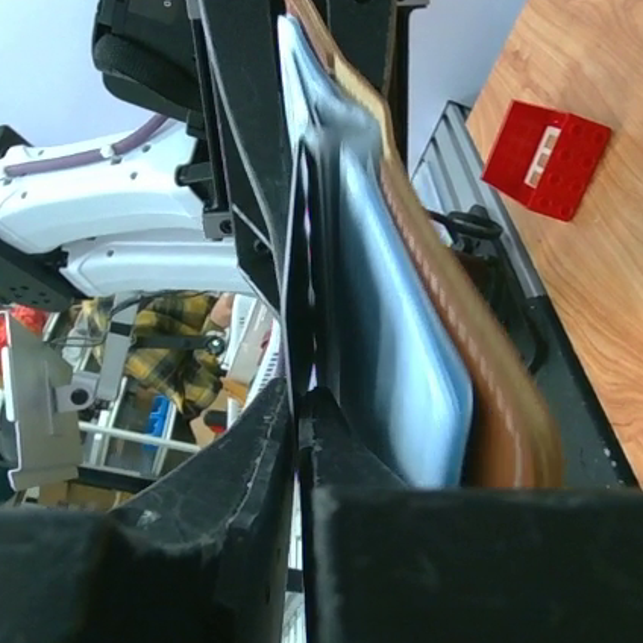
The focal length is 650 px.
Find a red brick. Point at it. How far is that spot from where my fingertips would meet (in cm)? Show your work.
Where the fingertips would meet: at (297, 392), depth ≈ 14.9 cm
Red brick: at (549, 161), depth ≈ 40.9 cm
Forward = object depth − fingertip depth = 40.9 − 14.9 = 26.0 cm
Right of the fingertips ≈ 14.8 cm
Down from the fingertips ≈ -11.4 cm
Distance = √(forward² + right² + down²) = √(26.0² + 14.8² + (-11.4)²) = 32.0 cm
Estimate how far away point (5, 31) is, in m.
0.666
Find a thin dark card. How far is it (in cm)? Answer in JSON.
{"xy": [301, 272], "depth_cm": 14.8}
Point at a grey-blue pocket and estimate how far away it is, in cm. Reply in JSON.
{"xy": [385, 317], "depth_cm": 11.3}
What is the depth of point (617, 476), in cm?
32.6
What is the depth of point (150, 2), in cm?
27.2
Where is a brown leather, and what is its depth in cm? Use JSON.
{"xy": [492, 408], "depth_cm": 8.7}
